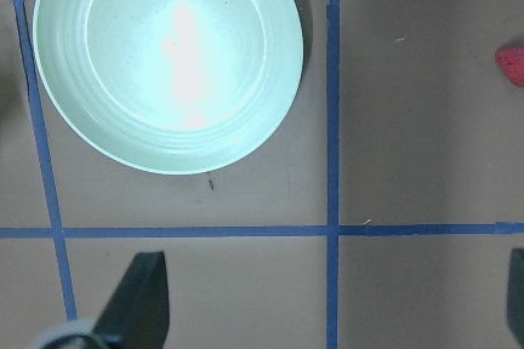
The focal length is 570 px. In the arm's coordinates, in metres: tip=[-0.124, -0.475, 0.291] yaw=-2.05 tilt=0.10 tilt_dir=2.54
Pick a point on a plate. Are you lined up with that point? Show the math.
Plate: pixel (169, 34)
Going straight down, the gripper lands at: (323, 61)
Offset right in the image ≈ -0.116 m
Offset up in the image ≈ 0.023 m
Image right, in the arm's axes = (cos(yaw), sin(yaw)) = (cos(-2.05), sin(-2.05)) = (-0.461, -0.887)
Image up, in the arm's axes = (-sin(yaw), cos(yaw)) = (0.887, -0.461)
Move = offset right * image right + offset up * image up = -0.116 * (-0.461, -0.887) + 0.023 * (0.887, -0.461) = (0.074, 0.092) m
Goal = tip + move = (-0.124, -0.475) + (0.074, 0.092) = (-0.050, -0.383) m
Length of the move = sqrt(0.074^2 + 0.092^2) = 0.118 m
Lined up (within 0.02 m)? 0.118 >= 0.02, so no
